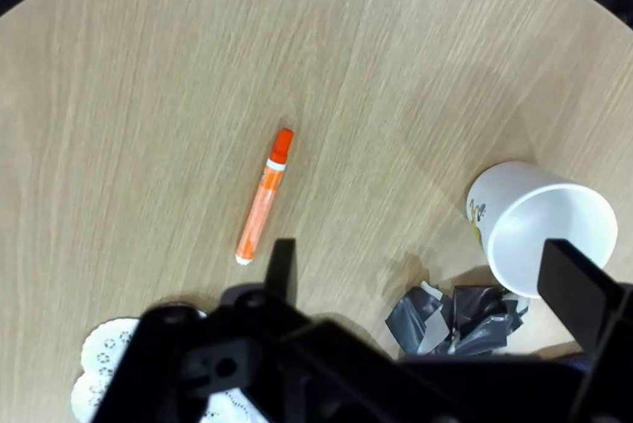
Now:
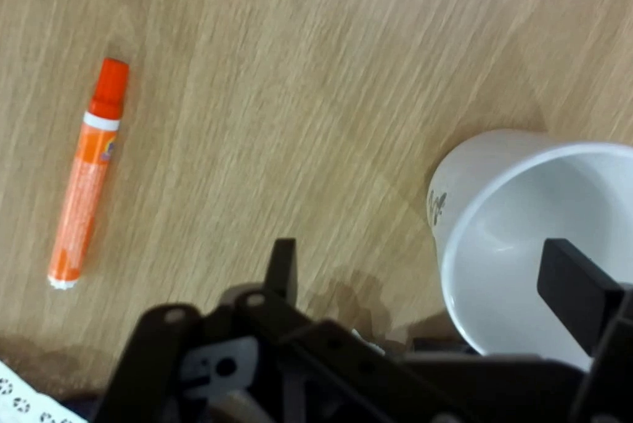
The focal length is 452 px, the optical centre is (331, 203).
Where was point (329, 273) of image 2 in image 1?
[404, 248]
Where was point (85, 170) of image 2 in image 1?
[266, 193]
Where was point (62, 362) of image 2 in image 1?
hidden
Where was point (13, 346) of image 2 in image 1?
[203, 302]
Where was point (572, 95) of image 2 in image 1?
[552, 139]
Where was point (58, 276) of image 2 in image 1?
[243, 257]
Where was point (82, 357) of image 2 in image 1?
hidden
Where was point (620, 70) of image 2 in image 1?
[579, 124]
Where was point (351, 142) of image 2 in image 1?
[422, 170]
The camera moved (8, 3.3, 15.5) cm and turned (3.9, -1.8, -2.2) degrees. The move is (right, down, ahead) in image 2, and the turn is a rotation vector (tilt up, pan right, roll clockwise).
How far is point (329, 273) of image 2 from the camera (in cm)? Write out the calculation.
In image 1: (404, 248)
Lens distortion: small
With the camera's turn undone = (404, 248) rotated by (-3.9, 1.8, 2.2) degrees = (417, 283)
Shift in x = 417 − 329 = 88 px
Pixels from centre = 417 − 331 = 86 px
Depth = (focal length × move right − pixels from centre × move ahead) ÷ shift = (452 × 8 − 86 × 15.5) ÷ 88 = (3616 − 1333) ÷ 88 = 2283 ÷ 88 = 25.9 cm
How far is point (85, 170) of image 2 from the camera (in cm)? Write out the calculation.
In image 1: (266, 193)
Lens distortion: small
With the camera's turn undone = (266, 193) rotated by (-3.9, 1.8, 2.2) degrees = (280, 222)
Shift in x = 280 − 85 = 195 px
Pixels from centre = 280 − 331 = -51 px
Depth = (focal length × move right − pixels from centre × move ahead) ÷ shift = (452 × 8 − (-51) × 15.5) ÷ 195 = (3616 − (-790.5)) ÷ 195 = 4406.5 ÷ 195 = 22.6 cm
